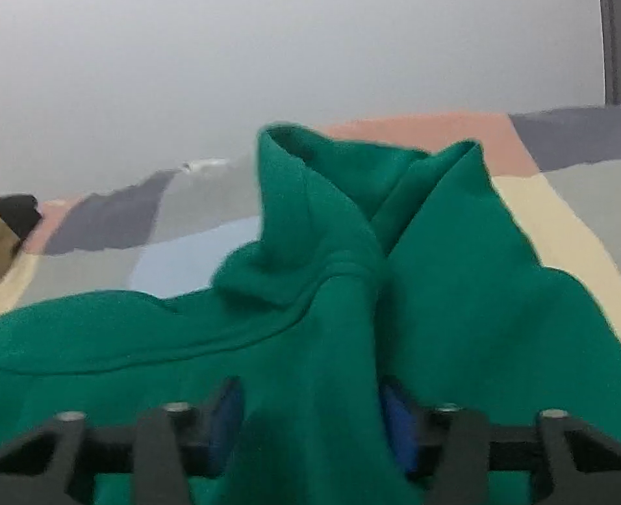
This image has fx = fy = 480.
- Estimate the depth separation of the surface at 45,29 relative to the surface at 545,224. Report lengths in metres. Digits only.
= 1.10
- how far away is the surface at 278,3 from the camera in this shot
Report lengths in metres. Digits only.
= 1.46
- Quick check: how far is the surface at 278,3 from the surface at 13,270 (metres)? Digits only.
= 1.27
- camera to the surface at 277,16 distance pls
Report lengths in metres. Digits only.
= 1.48
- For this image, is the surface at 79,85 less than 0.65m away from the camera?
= nope
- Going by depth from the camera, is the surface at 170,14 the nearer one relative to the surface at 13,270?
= nope
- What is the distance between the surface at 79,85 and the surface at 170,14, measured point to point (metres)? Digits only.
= 0.42
